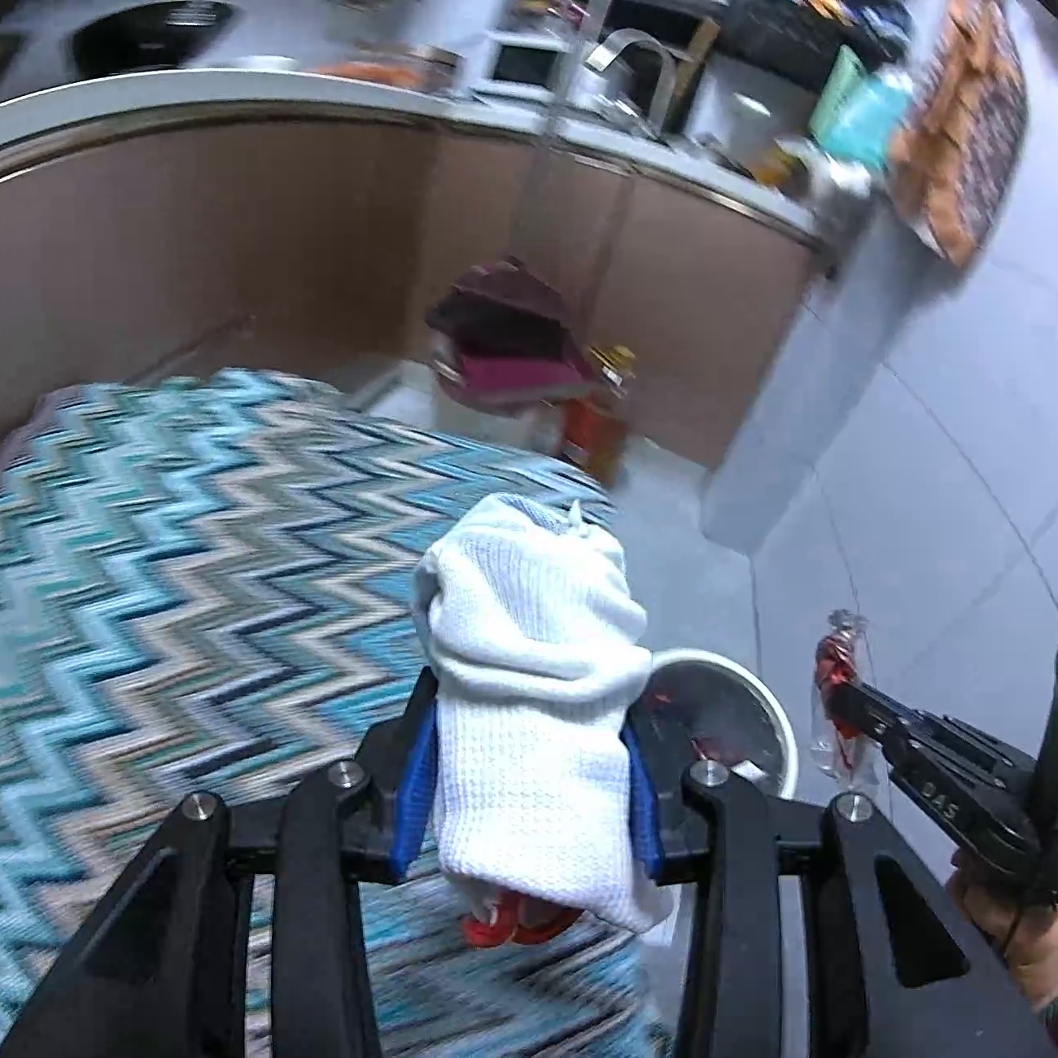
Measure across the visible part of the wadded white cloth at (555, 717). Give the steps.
Actual span ≈ 3.8 cm
Endpoints: (439, 729), (627, 710)
Span in pixels = √((627 − 439)² + (729 − 710)²) = 189 px
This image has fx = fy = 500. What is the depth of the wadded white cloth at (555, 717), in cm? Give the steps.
Depth = focal length × actual span / span in pixels = 500 × 3.8 / 189 = 10.1 cm
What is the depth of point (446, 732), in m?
0.093
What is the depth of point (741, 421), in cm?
114.4
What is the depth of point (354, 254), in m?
0.819
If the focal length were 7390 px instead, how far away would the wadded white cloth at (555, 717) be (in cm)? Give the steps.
Depth = focal length × actual span / span in pixels = 7390 × 3.8 / 189 = 148.6 cm
